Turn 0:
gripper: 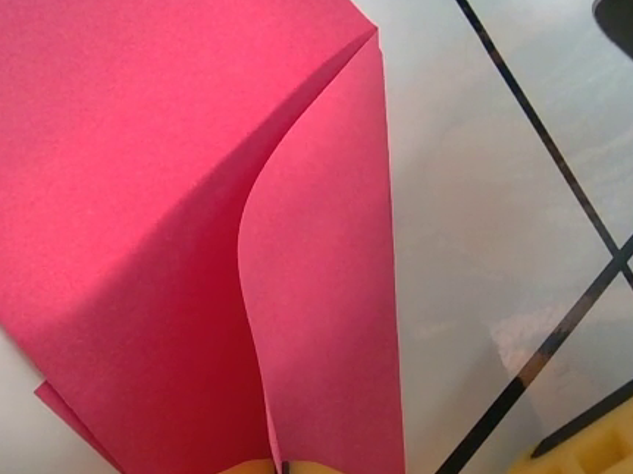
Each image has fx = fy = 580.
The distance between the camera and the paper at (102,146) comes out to 10 centimeters.
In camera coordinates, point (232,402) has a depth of 9 centimeters.
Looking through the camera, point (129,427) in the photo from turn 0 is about 8 centimeters away.
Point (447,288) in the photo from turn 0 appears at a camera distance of 13 centimeters.
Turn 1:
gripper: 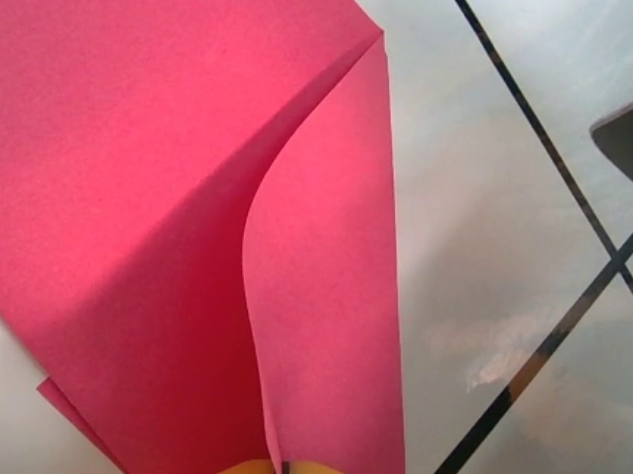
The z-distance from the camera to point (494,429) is 12 centimeters.
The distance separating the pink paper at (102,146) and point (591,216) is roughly 13 centimeters.
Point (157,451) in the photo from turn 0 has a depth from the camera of 9 centimeters.
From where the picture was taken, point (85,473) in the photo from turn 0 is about 8 centimeters away.
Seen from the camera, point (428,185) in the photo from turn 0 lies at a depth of 13 centimeters.
